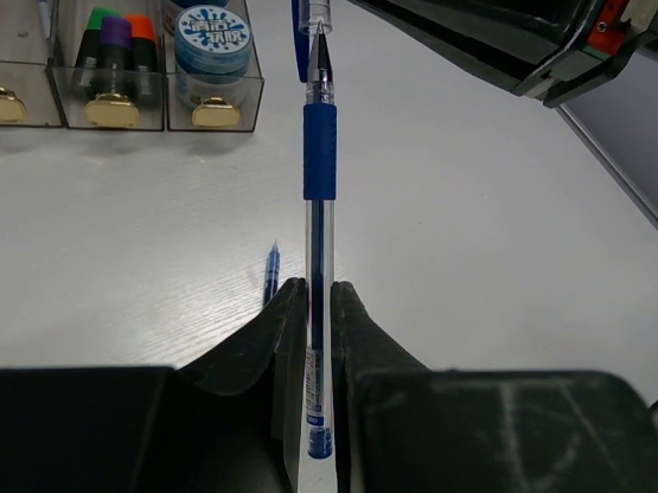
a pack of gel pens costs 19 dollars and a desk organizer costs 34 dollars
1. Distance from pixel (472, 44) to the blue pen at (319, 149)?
2.5 inches
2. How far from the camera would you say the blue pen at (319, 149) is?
5.6 inches
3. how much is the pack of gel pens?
the pack of gel pens costs 19 dollars.
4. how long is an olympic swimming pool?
an olympic swimming pool is 50 metres long.
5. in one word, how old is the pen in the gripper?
unknown
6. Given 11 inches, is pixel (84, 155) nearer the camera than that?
No
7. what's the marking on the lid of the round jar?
a white splash shape with lettering
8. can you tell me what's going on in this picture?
a dark gripper is holding a clear and blue pen upright over a pale tabletop, with its tip pointing at a cap near another dark gripper. clear compartments with gold-coloured handles sit at the upper left, holding some colourful items and a round jar.
